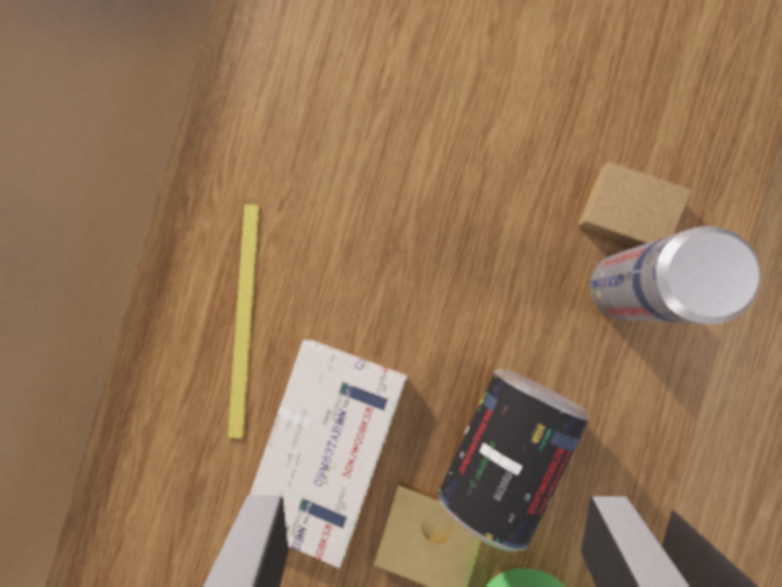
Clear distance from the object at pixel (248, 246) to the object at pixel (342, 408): 29 mm
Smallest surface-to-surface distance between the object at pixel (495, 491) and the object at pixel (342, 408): 54 mm
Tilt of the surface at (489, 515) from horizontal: 7 degrees
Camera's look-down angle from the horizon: 82 degrees
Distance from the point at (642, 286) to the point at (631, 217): 108 mm
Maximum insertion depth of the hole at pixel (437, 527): 7 mm
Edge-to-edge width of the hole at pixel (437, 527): 26 mm
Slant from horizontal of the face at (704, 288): 0 degrees
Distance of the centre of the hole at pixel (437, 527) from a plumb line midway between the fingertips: 123 mm
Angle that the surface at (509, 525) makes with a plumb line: 74 degrees
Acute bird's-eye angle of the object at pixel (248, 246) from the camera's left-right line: 86 degrees
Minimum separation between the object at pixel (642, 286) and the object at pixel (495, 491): 74 mm
